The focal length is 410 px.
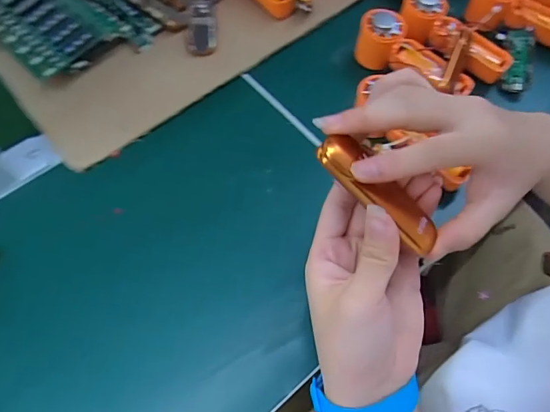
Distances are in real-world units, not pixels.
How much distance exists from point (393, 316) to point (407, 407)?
5.3 centimetres

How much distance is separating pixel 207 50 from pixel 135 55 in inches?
3.12

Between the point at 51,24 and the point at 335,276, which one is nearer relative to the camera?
the point at 335,276

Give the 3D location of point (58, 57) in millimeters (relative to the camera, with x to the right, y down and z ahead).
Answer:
(-214, -148, 422)

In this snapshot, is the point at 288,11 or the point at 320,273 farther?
the point at 288,11

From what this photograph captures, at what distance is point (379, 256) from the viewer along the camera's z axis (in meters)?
0.21

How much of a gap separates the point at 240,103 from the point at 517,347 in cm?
33.4

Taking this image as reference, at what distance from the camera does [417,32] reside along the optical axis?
0.43 metres

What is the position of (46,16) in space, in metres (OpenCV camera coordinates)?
(-0.235, -0.196, 0.441)

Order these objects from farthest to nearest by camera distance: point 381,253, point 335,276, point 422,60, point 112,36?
point 112,36
point 422,60
point 335,276
point 381,253

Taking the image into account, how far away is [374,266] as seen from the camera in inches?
8.24

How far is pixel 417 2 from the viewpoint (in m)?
0.42

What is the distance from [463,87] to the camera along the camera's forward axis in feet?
1.30

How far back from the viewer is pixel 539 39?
431 mm

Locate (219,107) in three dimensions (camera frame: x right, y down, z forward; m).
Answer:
(-0.057, -0.102, 0.426)

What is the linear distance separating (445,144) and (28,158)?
37.4 cm

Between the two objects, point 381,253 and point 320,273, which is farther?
point 320,273

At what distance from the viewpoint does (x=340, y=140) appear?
0.723 feet

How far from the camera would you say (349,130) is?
0.709 feet

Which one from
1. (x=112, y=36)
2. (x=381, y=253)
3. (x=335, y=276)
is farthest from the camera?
(x=112, y=36)

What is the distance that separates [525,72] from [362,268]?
0.35m

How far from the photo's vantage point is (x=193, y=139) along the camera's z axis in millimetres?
422

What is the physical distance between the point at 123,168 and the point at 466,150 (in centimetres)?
32.1
